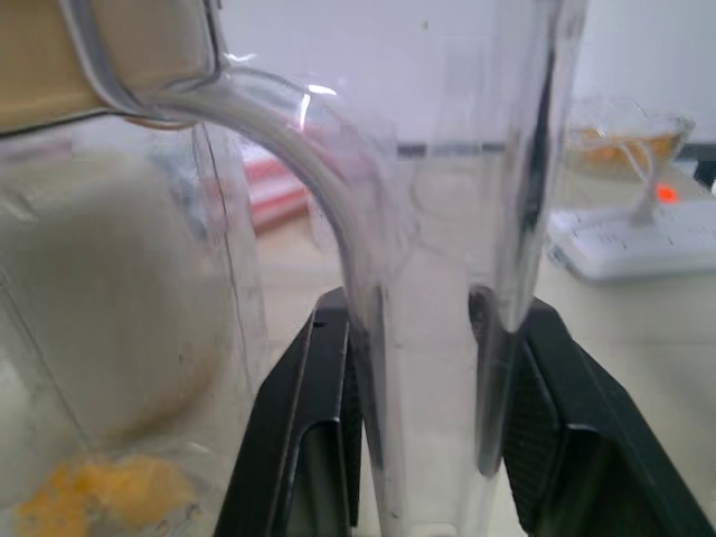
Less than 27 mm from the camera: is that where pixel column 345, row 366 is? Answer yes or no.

no

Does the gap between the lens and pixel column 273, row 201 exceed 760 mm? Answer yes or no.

no

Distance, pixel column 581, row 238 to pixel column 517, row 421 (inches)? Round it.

14 in

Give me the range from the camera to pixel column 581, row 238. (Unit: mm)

385 mm

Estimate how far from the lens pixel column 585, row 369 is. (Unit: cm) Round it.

6 cm

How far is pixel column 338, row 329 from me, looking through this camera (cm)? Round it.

7 cm

